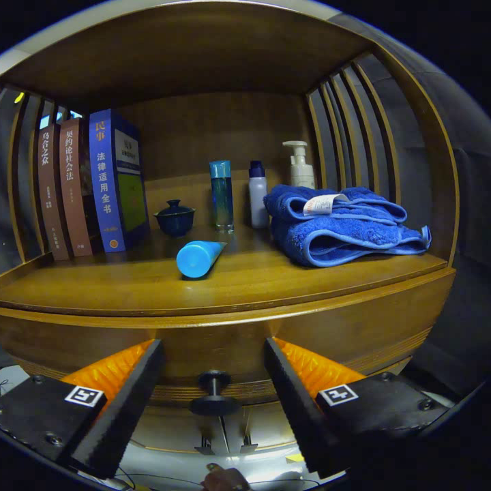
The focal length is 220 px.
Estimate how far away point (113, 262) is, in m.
0.275
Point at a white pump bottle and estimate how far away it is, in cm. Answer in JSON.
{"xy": [301, 169], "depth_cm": 37.6}
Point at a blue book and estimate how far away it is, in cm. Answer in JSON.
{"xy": [114, 135], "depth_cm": 29.9}
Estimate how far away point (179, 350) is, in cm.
13.7
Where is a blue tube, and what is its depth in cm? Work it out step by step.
Location: (198, 253)
Edge pixels: (185, 245), (212, 264)
Size in the image = √((212 − 185)² + (264 − 245)²) = 33 px
True size ≈ 2.9 cm
Depth = focal length × true size / size in the image = 220 × 2.9 / 33 = 19.3 cm
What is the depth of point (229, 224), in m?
0.404
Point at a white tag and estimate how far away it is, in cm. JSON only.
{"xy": [320, 205], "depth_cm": 19.7}
